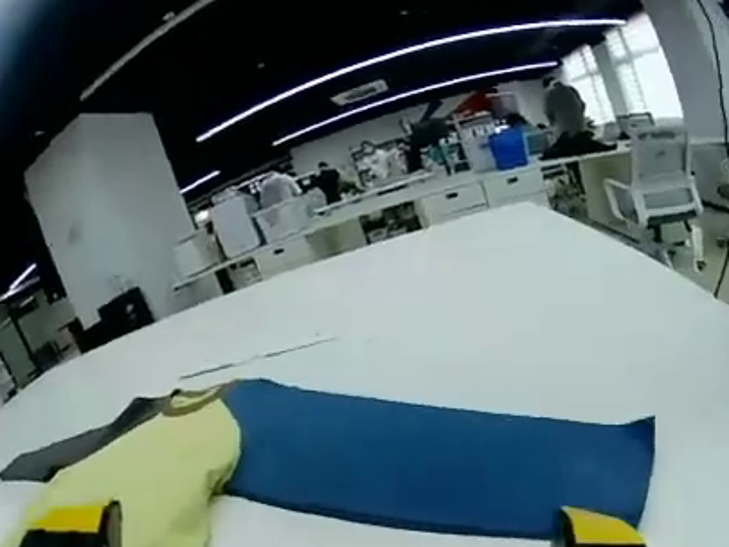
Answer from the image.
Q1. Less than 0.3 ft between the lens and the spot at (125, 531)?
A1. no

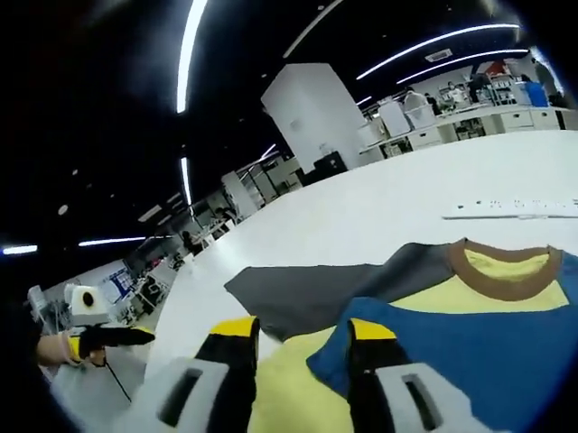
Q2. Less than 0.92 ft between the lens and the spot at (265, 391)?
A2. yes

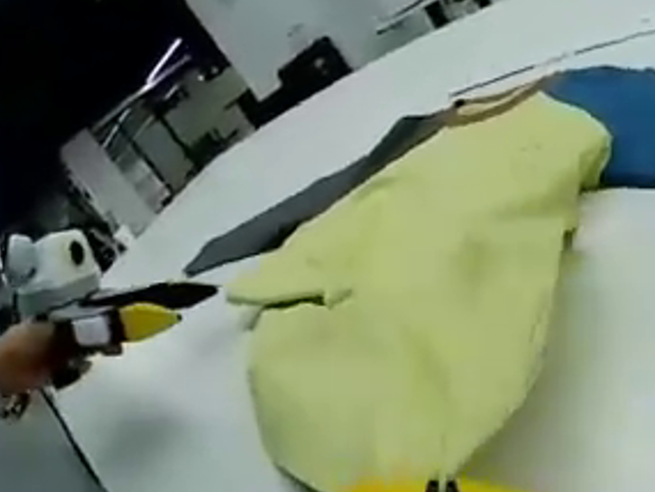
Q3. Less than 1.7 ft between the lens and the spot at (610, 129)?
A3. yes

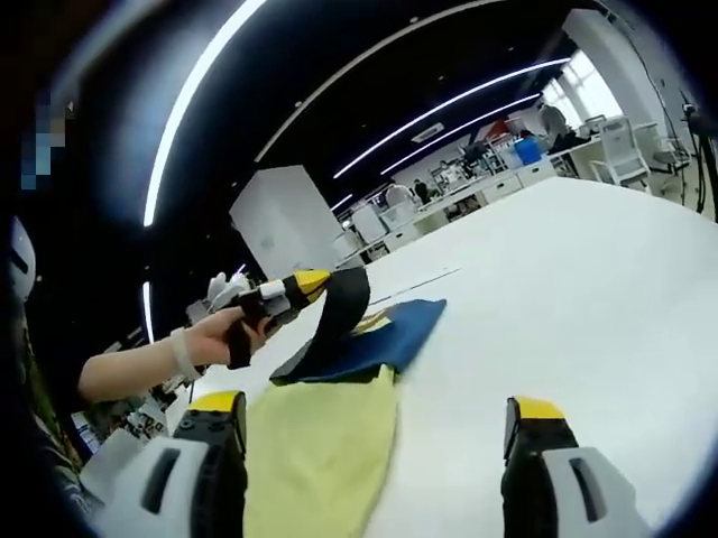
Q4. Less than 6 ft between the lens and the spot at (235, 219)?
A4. no

